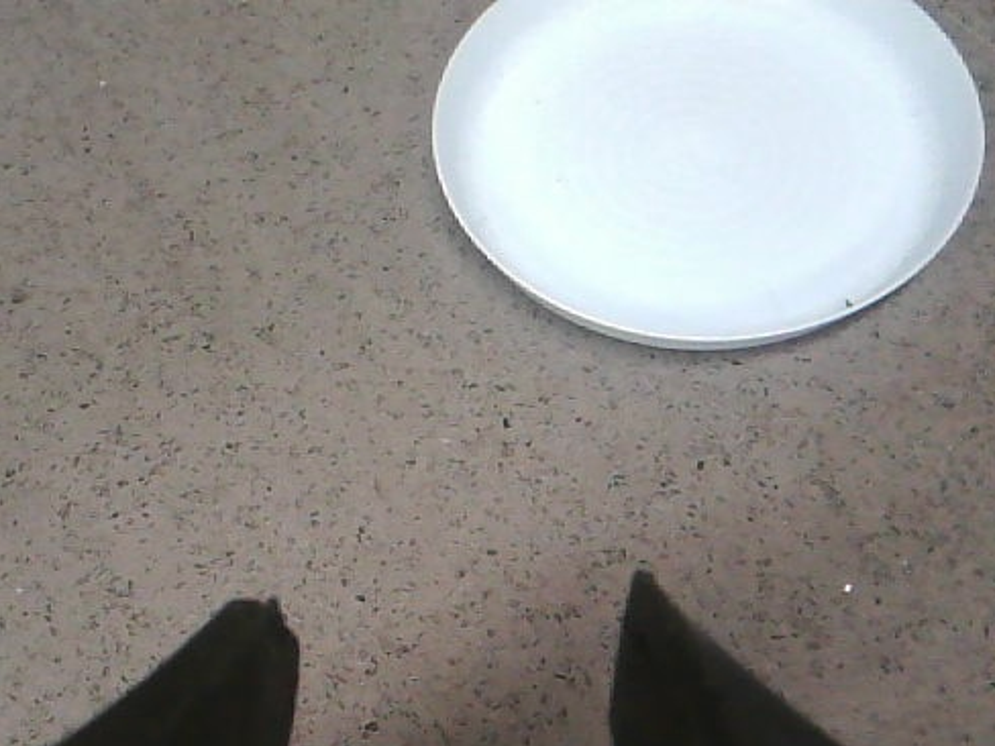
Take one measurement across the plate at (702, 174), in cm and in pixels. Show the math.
True span ≈ 17.7 cm
Edges: (439, 174), (979, 174)
Span in the image = 979 - 439 = 540 px
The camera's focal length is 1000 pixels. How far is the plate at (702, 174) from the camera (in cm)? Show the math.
Depth = focal length · true span / span in the image = 1000 · 17.7 / 540 = 32.8 cm
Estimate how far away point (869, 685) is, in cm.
27.5
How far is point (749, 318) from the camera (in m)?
0.32
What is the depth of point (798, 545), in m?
0.29
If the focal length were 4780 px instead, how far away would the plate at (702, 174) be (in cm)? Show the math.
Depth = focal length · true span / span in the image = 4780 · 17.7 / 540 = 156.7 cm
